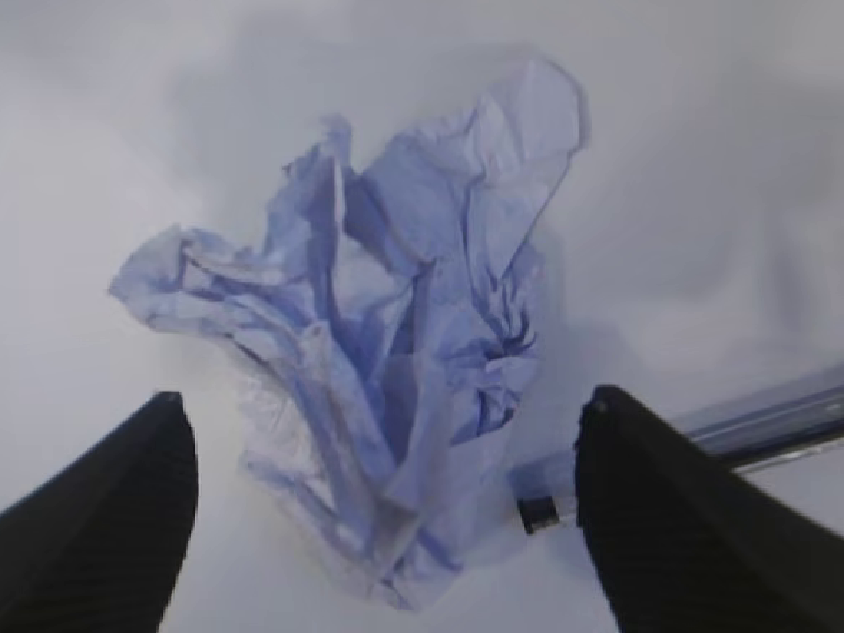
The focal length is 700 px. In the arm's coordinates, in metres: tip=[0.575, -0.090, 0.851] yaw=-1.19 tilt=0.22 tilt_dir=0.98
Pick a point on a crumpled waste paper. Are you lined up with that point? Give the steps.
Crumpled waste paper: at (386, 361)
Where the gripper would land: (381, 409)
Error right in the picture ≈ 0.001 m
Error up in the picture ≈ 0.007 m
Picture right, in the arm's axes = (cos(yaw), sin(yaw)) = (cos(-1.19), sin(-1.19)) = (0.372, -0.928)
Picture up, in the arm's axes = (-sin(yaw), cos(yaw)) = (0.928, 0.372)
Move = error right × picture right + error up × picture up = 0.001 × (0.372, -0.928) + 0.007 × (0.928, 0.372) = (0.007, 0.002) m
Target = tip + move = (0.575, -0.090) + (0.007, 0.002) = (0.582, -0.088) m
Length of the move = √(0.007² + 0.002²) = 0.007 m
Lined up (within 0.02 m)? 0.007 < 0.02, so yes
